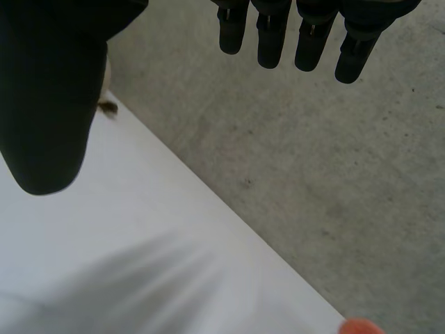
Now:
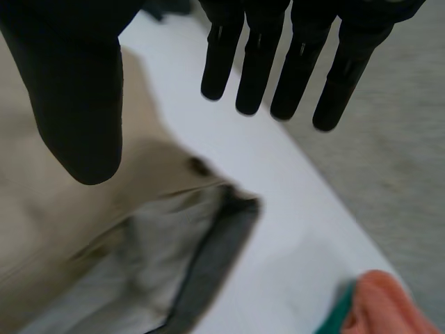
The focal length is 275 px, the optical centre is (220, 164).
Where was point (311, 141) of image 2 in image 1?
[244, 200]
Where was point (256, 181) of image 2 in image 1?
[191, 238]
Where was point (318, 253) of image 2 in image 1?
[279, 319]
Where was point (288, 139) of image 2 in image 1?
[219, 200]
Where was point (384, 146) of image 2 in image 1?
[314, 193]
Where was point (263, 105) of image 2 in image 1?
[189, 169]
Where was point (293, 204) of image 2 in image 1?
[237, 263]
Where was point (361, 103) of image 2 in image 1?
[283, 155]
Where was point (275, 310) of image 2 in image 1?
out of view
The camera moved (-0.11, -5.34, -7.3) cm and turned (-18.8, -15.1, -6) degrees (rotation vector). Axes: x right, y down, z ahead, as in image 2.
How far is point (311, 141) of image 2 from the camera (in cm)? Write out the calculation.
Match in image 1: (244, 200)
Lens distortion: small
Corrected for the turn = (244, 200) rotated by (18.8, 15.1, 6) degrees = (322, 114)
Disparity in y = 114 - 141 = -27 px
Pixels from centre = 114 - 164 = -50 px
Depth = (focal length × move down - pixels from centre × move ahead) / disparity = (275 × (-5.34) - (-50) × (-7.3)) / (-27) = (-1468.5 - 365) / (-27) = -1833.5 / (-27) = 67.9 cm
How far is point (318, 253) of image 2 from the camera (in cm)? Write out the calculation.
Match in image 1: (279, 319)
Lens distortion: small
Corrected for the turn = (279, 319) rotated by (18.8, 15.1, 6) degrees = (337, 231)
Disparity in y = 231 - 253 = -22 px
Pixels from centre = 231 - 164 = 67 px
Depth = (focal length × move down - pixels from centre × move ahead) / disparity = (275 × (-5.34) - 67 × (-7.3)) / (-22) = (-1468.5 - (-489.1)) / (-22) = -979.4 / (-22) = 44.5 cm
